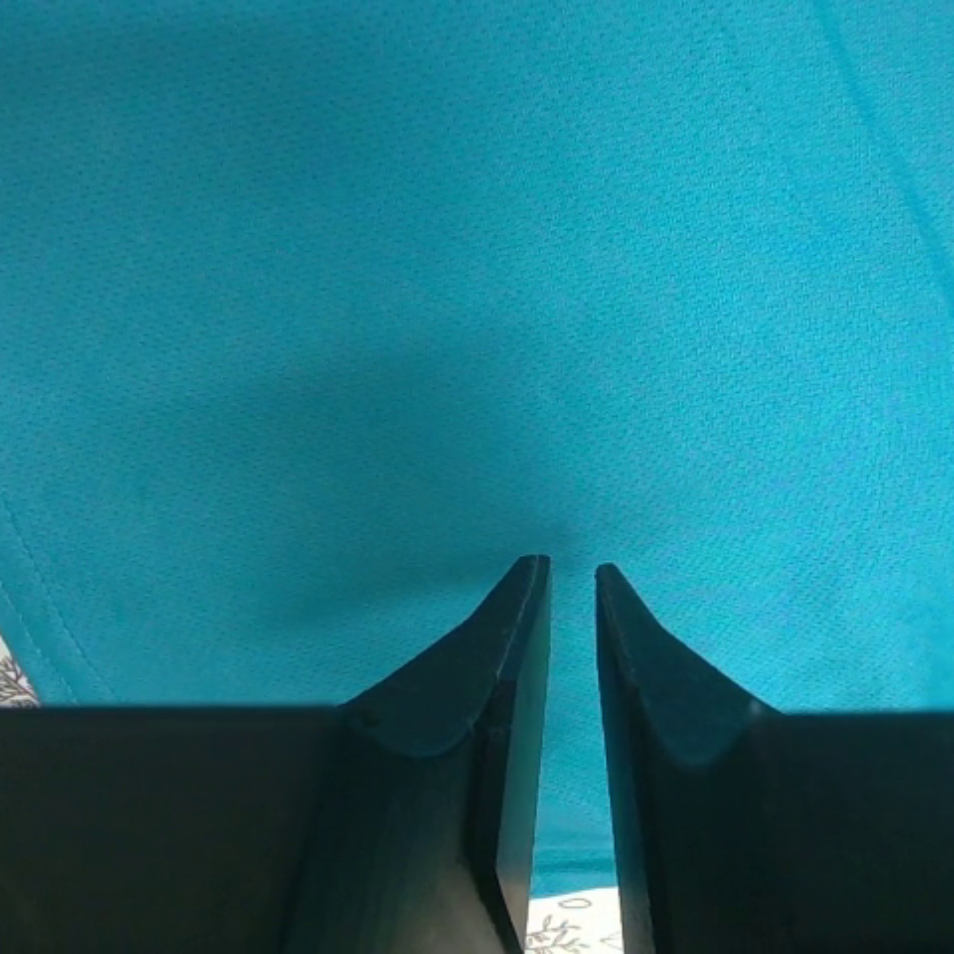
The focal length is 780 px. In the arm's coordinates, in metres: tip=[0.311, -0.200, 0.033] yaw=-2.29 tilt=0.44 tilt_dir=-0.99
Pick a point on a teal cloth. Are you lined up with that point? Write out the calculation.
Teal cloth: pixel (809, 313)
Spot straight below the gripper: (559, 537)
Error right in the image ≈ 0.048 m
Error up in the image ≈ 0.047 m
Image right, in the arm's axes = (cos(yaw), sin(yaw)) = (cos(-2.29), sin(-2.29)) = (-0.659, -0.752)
Image up, in the arm's axes = (-sin(yaw), cos(yaw)) = (0.752, -0.659)
Move = error right * image right + error up * image up = 0.048 * (-0.659, -0.752) + 0.047 * (0.752, -0.659) = (0.004, -0.067) m
New position = tip + move = (0.311, -0.200) + (0.004, -0.067) = (0.315, -0.267) m
Distance to move = sqrt(0.004^2 + (-0.067)^2) = 0.067 m
Lined up (within 0.02 m)? 0.067 >= 0.02, so no
